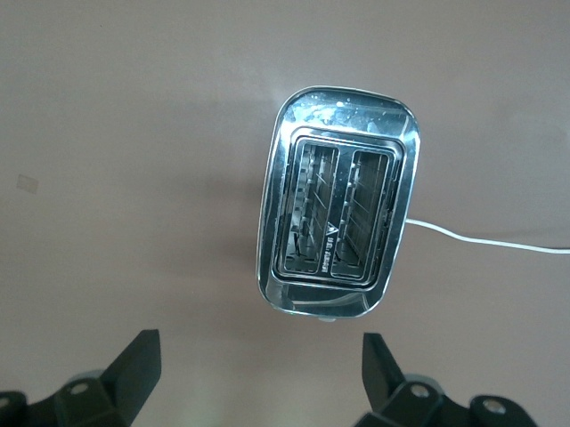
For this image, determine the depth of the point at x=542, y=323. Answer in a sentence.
The depth is 61.5 cm.
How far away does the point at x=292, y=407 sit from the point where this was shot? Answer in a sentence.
I'd say 63.9 cm.
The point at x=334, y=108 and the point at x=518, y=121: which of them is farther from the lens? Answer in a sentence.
The point at x=518, y=121 is the more distant one.
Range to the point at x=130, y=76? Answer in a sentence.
It's about 49.6 cm away.
